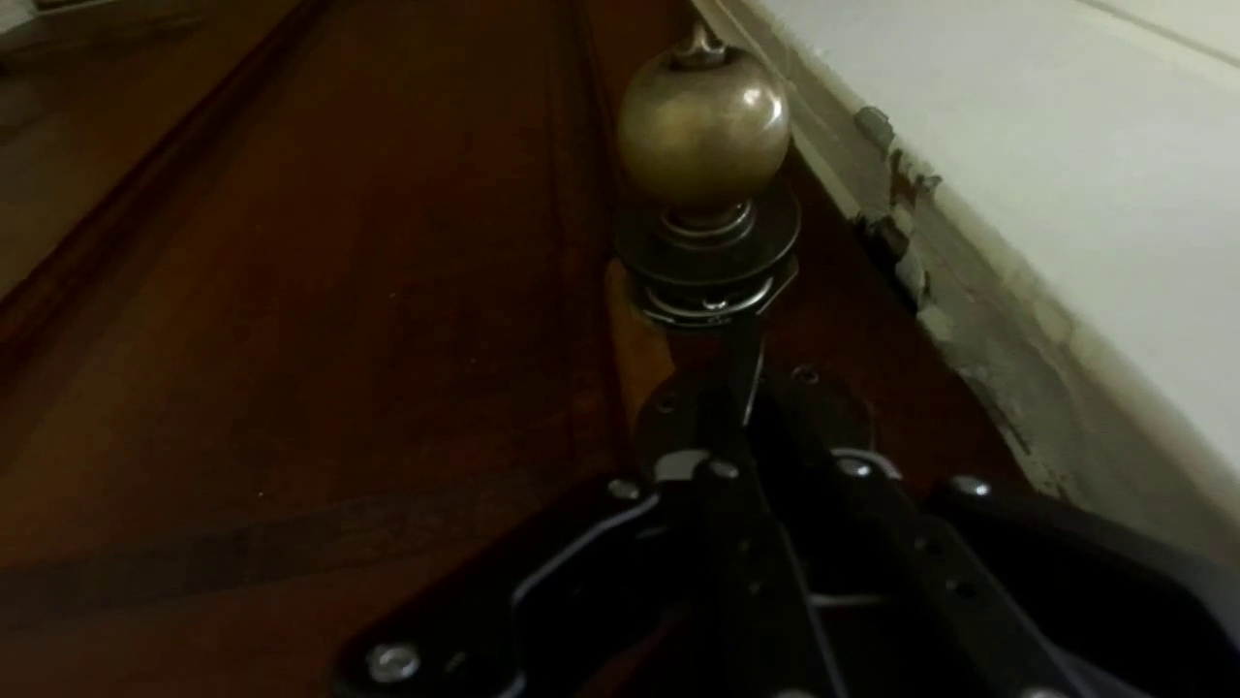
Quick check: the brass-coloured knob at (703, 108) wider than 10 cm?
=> no
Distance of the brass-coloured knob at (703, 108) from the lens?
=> 8.0 in
